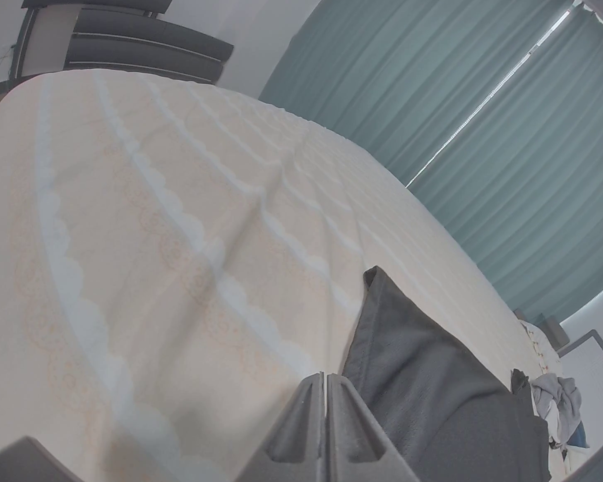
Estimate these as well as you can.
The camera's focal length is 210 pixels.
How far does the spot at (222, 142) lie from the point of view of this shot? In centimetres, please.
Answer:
25 cm
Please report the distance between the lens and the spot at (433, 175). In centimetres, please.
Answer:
131 cm
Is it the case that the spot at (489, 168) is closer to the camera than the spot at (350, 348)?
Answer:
no
